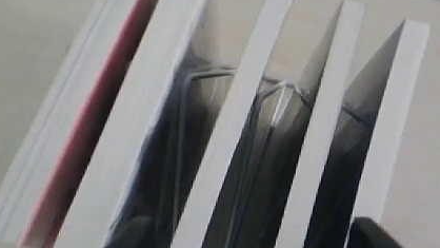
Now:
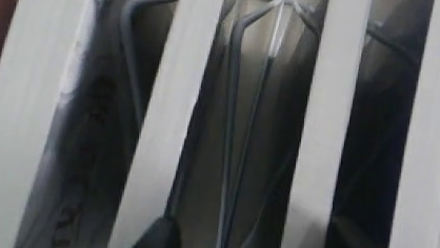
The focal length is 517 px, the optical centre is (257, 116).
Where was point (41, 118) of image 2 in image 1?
[136, 142]
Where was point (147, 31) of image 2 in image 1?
[194, 96]
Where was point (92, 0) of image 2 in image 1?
[172, 73]
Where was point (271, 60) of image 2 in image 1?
[272, 129]
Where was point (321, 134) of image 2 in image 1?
[308, 168]
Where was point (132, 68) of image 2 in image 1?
[182, 119]
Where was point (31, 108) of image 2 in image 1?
[130, 135]
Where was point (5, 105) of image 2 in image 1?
[115, 131]
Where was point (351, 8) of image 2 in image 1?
[332, 94]
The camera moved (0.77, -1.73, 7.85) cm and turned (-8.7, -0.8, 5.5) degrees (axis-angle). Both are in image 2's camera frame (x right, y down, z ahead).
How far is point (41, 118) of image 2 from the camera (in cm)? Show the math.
In image 1: (136, 142)
Lens distortion: small
Corrected for the turn = (136, 142) rotated by (8.7, 0.8, -5.5) degrees = (143, 75)
Parallax in x = 143 - 41 = 102 px
Pixels from centre = 143 - 257 = -114 px
Depth = (focal length * move right - pixels from centre * move ahead) / parallax = (517 * 0.77 - (-114) * 7.85) / 102 = (398.09 - (-894.9)) / 102 = 1292.99 / 102 = 12.7 cm
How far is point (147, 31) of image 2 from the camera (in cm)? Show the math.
In image 1: (194, 96)
Lens distortion: small
Corrected for the turn = (194, 96) rotated by (8.7, 0.8, -5.5) degrees = (195, 22)
Parallax in x = 195 - 147 = 48 px
Pixels from centre = 195 - 257 = -62 px
Depth = (focal length * move right - pixels from centre * move ahead) / parallax = (517 * 0.77 - (-62) * 7.85) / 48 = (398.09 - (-486.7)) / 48 = 884.79 / 48 = 18.4 cm
